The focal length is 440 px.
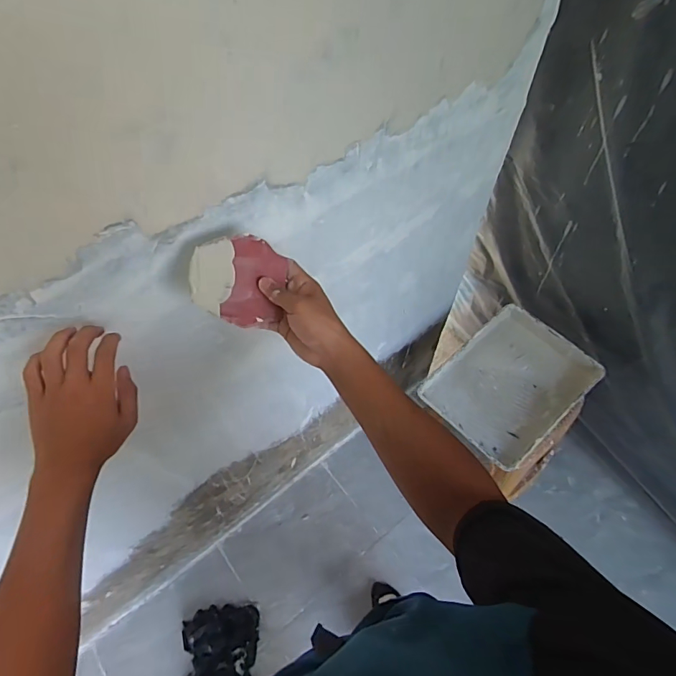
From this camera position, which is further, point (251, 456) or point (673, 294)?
point (251, 456)

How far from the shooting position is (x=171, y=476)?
85.6 centimetres

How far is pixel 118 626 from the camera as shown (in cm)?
119.8

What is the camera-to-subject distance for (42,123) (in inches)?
12.73

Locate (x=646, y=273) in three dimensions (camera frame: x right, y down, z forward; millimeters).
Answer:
(570, -119, 808)

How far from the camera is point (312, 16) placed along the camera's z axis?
0.400 metres

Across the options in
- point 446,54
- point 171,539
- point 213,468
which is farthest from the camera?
point 171,539

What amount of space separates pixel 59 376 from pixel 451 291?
0.891 metres

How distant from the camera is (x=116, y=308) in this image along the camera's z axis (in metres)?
0.474

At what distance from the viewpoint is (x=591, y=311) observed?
1011mm

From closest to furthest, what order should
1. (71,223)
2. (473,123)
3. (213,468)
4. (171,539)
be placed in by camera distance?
(71,223), (473,123), (213,468), (171,539)

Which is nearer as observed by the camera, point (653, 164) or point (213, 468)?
point (653, 164)

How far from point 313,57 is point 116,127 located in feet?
0.665

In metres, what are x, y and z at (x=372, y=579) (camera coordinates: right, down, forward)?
(0.096, 0.683, 1.237)

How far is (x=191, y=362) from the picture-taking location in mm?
630

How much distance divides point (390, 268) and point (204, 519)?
782mm

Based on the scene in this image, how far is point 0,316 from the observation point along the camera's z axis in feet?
1.312

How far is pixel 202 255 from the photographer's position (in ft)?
1.507

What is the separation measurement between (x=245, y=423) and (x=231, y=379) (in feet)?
0.652

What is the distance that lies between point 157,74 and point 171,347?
32.3cm

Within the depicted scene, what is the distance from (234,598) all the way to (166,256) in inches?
44.63

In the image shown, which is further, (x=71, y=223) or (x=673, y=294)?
(x=673, y=294)

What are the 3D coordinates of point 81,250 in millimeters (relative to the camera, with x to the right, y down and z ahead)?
(-241, -82, 411)
